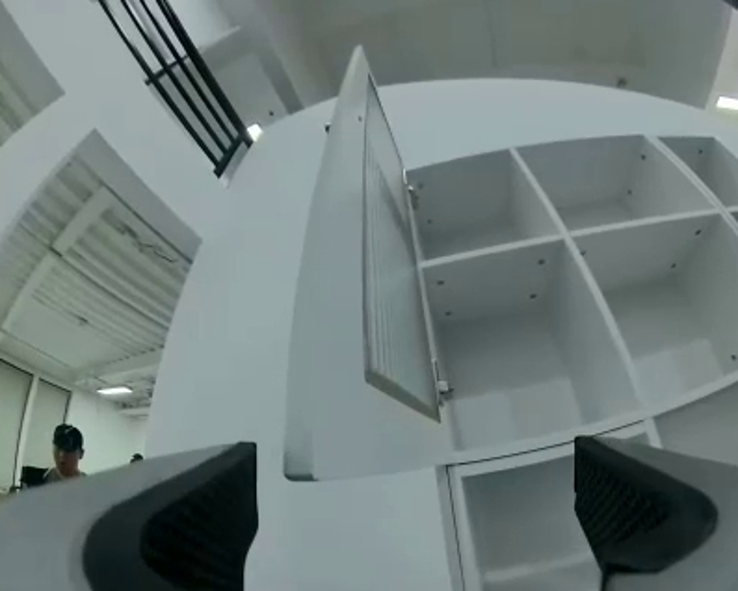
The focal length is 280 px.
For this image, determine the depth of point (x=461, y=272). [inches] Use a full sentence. The depth of point (x=461, y=272) is 19.6in.
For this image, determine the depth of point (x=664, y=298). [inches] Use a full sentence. The depth of point (x=664, y=298) is 18.6in.
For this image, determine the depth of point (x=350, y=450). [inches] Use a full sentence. The depth of point (x=350, y=450) is 4.4in.
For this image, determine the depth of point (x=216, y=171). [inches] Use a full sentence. The depth of point (x=216, y=171) is 73.6in.
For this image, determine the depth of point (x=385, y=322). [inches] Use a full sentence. The depth of point (x=385, y=322) is 8.2in.
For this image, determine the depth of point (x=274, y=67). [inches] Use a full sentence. The depth of point (x=274, y=67) is 110.6in.
